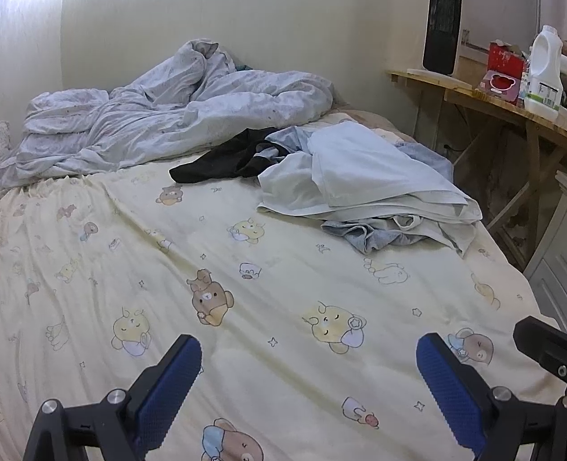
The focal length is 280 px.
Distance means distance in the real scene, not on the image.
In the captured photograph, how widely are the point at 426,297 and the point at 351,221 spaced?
0.15 metres

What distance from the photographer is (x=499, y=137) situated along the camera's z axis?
39.54 inches

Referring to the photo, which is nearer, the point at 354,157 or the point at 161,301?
the point at 161,301

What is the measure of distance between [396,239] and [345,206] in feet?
0.27

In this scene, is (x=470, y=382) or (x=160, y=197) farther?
(x=160, y=197)

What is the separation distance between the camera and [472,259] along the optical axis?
12.72 inches

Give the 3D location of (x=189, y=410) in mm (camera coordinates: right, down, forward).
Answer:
(-78, 138, 177)

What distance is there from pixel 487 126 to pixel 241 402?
51.44 inches

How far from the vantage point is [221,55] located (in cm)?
101.8

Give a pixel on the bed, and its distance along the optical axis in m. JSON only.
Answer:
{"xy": [129, 301], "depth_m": 0.281}

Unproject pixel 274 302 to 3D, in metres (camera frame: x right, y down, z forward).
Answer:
(-0.010, 0.073, 0.280)

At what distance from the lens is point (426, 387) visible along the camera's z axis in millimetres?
184

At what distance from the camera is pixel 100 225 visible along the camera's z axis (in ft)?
1.41

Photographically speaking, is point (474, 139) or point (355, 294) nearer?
point (355, 294)

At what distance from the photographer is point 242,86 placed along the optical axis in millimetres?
928

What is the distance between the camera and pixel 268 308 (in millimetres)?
272

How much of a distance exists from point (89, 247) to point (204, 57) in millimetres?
973

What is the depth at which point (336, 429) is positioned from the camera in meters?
0.16
